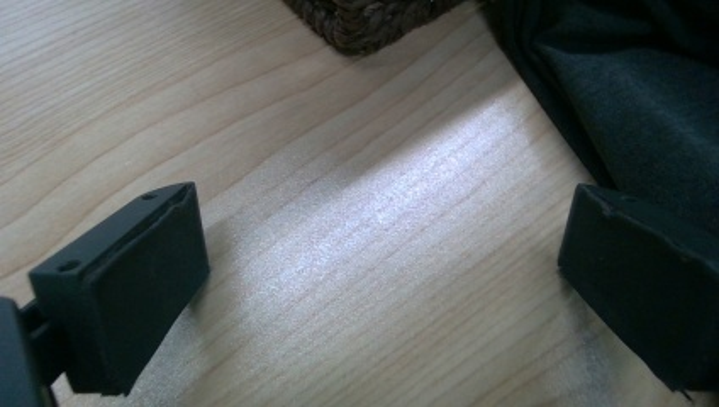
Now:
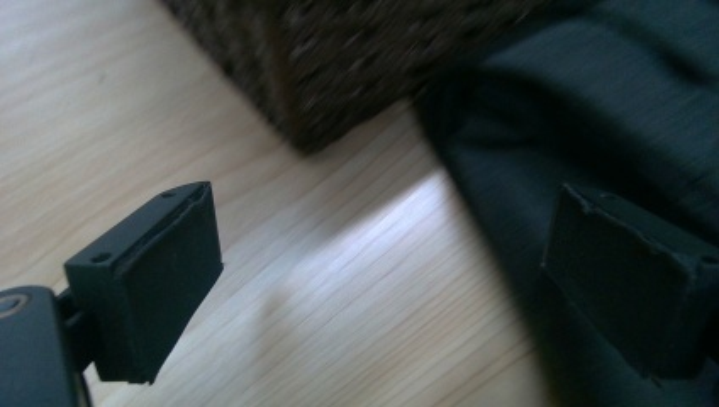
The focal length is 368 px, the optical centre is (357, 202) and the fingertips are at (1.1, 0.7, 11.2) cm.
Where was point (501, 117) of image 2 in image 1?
[609, 7]
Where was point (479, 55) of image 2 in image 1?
out of view
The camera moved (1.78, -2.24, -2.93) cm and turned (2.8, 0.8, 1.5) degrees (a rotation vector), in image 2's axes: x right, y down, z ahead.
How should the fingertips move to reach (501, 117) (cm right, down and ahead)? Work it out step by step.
Same point in image 1: (609, 7)
Lens distortion: small
Without the rotation = (609, 7) rotated by (-2.8, -0.8, -1.5) degrees = (591, 25)
Shift in y = 25 - 117 = -92 px
Pixels from centre = 25 - 202 = -177 px
Depth = (focal length * move down - pixels from centre * move ahead) / shift = (368 * (-2.24) - (-177) * (-2.93)) / (-92) = (-824.32 - 518.61) / (-92) = -1342.93 / (-92) = 14.6 cm
Right of the camera = (x - centre x) * depth / focal length = (501 - 357) * 14.6 / 368 = 5.7 cm
Down from the camera = (y - centre y) * depth / focal length = (117 - 202) * 14.6 / 368 = -3.4 cm
Offset = (right, down, depth) - fingertips = (5.7, -3.4, 14.6) - (1.1, 0.7, 11.2) = (4.6, -4.1, 3.4) cm
Between the fingers? no
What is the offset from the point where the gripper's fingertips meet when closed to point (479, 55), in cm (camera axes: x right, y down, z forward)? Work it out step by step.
Same point in image 1: out of view, so can't triangulate
Estimated depth ≈ 14.4 cm
Right of the camera = (x - centre x) * depth / focal length = (479 - 357) * 14.4 / 368 = 4.8 cm
Down from the camera = (y - centre y) * depth / focal length = (55 - 202) * 14.4 / 368 = -5.8 cm
Offset = (right, down, depth) - fingertips = (4.8, -5.8, 14.4) - (1.1, 0.7, 11.2) = (3.7, -6.5, 3.2) cm
Between the fingers? no
